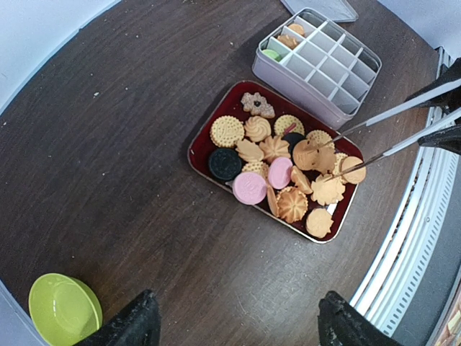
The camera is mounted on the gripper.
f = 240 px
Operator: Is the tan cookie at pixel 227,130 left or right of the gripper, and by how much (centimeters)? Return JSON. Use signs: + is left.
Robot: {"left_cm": 1.6}
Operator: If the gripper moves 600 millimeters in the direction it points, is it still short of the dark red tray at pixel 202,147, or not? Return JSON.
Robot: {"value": false}
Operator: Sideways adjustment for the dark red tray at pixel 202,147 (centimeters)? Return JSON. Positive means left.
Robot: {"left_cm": 5.1}
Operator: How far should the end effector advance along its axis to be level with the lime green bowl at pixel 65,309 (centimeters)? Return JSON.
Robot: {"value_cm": 8.9}
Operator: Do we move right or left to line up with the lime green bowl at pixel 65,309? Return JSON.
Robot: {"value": "left"}
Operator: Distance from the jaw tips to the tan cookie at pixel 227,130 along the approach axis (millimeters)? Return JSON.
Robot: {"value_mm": 272}
